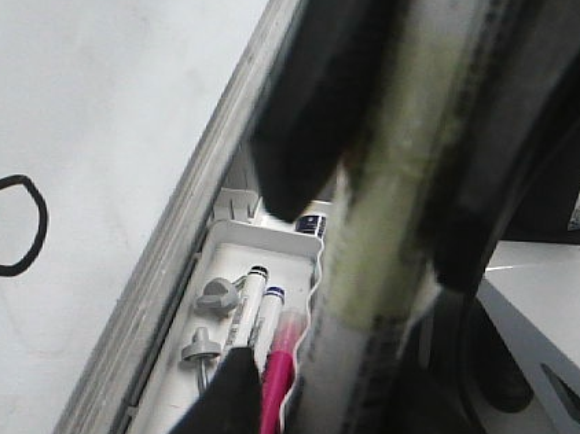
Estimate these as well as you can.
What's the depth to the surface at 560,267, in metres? 0.408m
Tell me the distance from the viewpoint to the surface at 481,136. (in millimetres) 77mm
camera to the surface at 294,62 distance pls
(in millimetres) 82mm
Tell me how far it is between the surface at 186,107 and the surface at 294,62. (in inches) 10.6in
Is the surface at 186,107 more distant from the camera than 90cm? No
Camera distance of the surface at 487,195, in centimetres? 7.5cm
